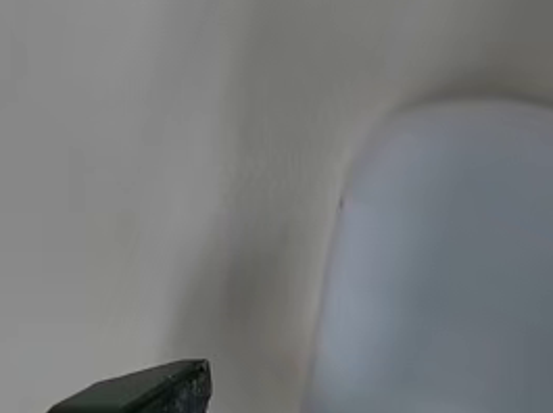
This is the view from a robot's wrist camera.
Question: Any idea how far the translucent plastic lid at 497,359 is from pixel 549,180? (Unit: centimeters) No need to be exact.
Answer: 2

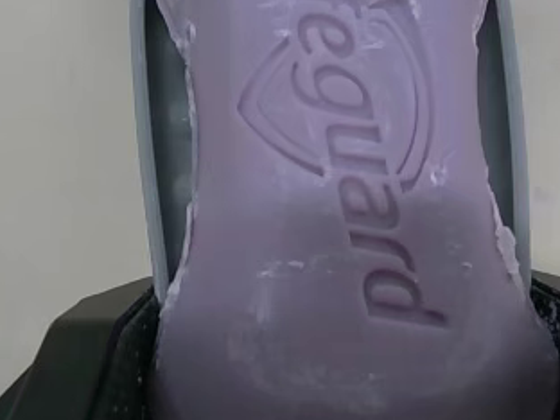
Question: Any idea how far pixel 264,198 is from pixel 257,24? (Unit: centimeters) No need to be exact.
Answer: 2

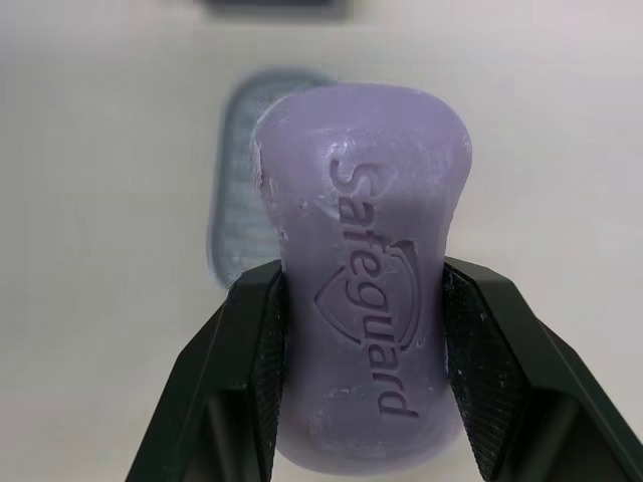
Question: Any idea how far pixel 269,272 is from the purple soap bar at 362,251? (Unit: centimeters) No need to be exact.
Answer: 2

